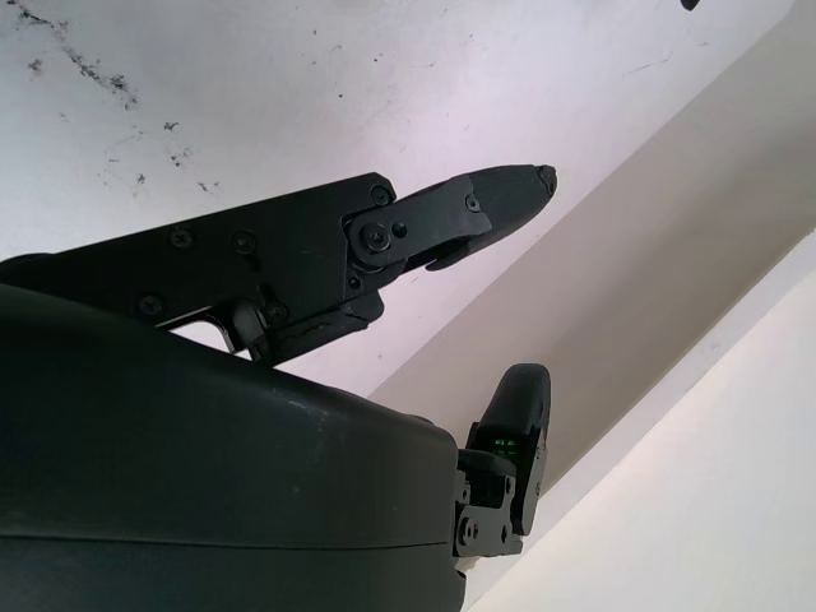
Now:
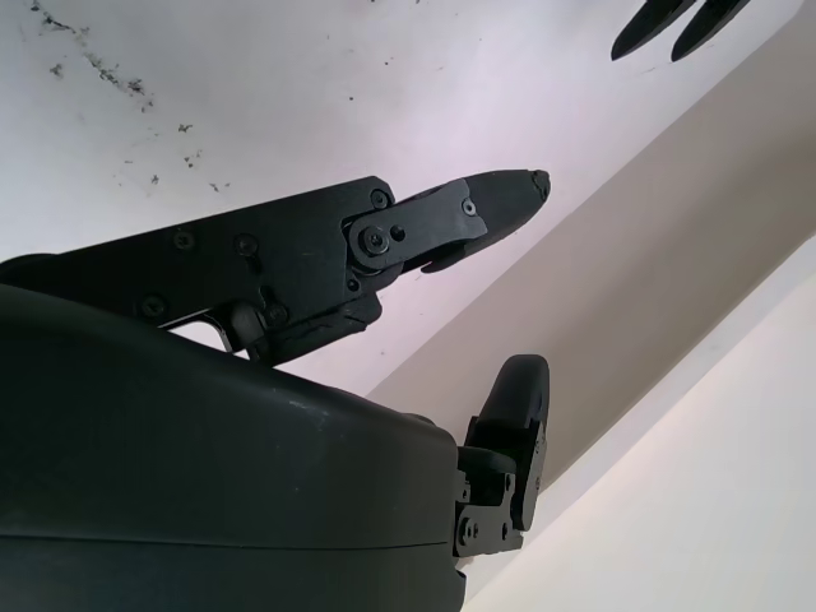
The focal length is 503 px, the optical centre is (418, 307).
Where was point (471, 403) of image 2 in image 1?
[472, 409]
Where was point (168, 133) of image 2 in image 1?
[154, 131]
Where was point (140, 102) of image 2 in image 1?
[124, 99]
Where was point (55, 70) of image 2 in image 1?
[34, 66]
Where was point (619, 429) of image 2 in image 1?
[620, 429]
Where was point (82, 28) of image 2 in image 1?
[60, 22]
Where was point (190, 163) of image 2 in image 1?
[177, 162]
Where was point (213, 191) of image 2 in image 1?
[201, 191]
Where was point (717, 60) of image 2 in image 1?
[713, 57]
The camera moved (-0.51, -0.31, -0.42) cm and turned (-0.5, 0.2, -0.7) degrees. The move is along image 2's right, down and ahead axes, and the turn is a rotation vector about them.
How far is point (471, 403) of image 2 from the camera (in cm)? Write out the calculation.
Same point in image 1: (472, 409)
Lens distortion: small
Without the rotation = (472, 409) rotated by (0.5, -0.2, 0.7) degrees = (469, 405)
Disparity in x = 469 − 471 = -2 px, too small to triangulate
Depth by eye ≈ 70.1 cm
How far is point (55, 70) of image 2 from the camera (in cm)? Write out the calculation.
Same point in image 1: (34, 66)
Lens distortion: small
Without the rotation = (34, 66) rotated by (0.5, -0.2, 0.7) degrees = (33, 55)
Disparity in x = 33 − 55 = -22 px
Pixels from centre = 33 − 418 = -385 px
Depth = (focal length × move right − pixels from centre × move ahead) ÷ disparity = (503 × (-0.51) − (-385) × (-0.42)) ÷ (-22) = (-256.53 − 161.7) ÷ (-22) = -418.23 ÷ (-22) = 19.0 cm
